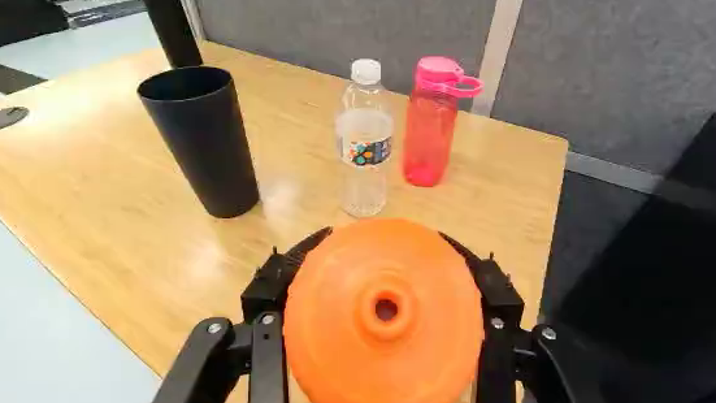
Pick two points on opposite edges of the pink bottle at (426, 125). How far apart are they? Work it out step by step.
True size ≈ 16.9 cm
Edge pixels: (404, 176), (456, 62)
Size in pixels = √((456 − 404)² + (176 − 62)²) = 125 px
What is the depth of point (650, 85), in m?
0.496
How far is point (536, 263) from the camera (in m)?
0.371
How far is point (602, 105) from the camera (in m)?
0.545
